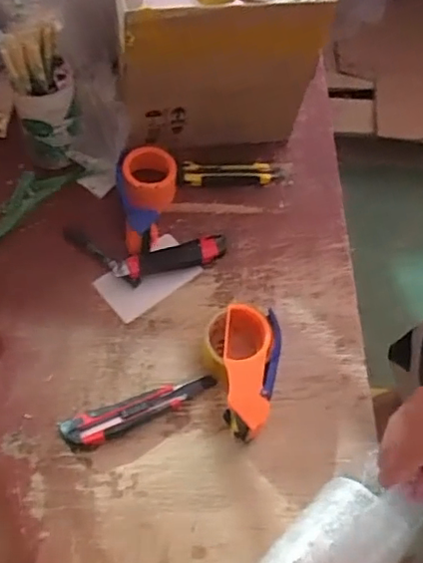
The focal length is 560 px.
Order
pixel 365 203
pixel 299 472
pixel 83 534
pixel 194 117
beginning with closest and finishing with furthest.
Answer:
pixel 83 534 < pixel 299 472 < pixel 194 117 < pixel 365 203

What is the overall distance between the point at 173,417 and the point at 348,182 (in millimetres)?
1330

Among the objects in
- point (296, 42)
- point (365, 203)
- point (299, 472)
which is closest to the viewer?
point (299, 472)

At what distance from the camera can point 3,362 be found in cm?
67.7

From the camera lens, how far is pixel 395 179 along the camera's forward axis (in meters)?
1.853

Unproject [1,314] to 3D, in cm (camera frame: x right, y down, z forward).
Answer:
(-27.4, 4.3, 70.7)

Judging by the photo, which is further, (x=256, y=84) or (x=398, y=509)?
(x=256, y=84)

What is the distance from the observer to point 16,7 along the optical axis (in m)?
0.683

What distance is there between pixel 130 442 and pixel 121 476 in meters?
0.040

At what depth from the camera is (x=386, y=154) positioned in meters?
1.812

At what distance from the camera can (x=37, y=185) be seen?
0.799m

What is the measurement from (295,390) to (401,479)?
0.193 meters

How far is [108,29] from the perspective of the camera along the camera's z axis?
904mm

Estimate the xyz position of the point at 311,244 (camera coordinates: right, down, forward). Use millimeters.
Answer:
(136, -49, 810)

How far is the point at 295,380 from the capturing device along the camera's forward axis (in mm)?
709

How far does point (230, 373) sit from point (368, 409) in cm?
18.5

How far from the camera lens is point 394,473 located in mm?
530

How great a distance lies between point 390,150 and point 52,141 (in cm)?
128.9

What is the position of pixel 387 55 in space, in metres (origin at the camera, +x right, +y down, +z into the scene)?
(0.554, -0.722, 1.948)

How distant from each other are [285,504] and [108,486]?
0.198m

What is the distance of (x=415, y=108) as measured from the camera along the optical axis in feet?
6.438

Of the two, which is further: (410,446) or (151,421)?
(151,421)

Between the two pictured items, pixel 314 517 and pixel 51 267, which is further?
pixel 51 267
